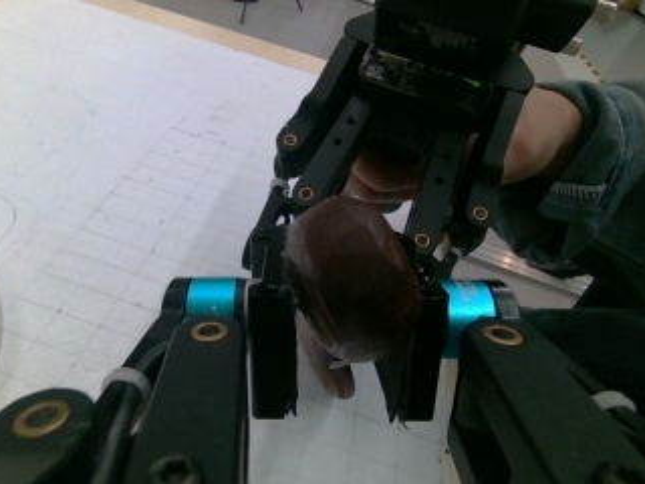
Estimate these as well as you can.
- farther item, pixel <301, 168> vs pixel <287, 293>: pixel <301, 168>
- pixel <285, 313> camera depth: 7.8 centimeters
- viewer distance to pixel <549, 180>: 24.5 centimeters
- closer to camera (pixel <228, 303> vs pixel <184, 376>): pixel <184, 376>
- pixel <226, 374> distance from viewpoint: 6.1 centimeters
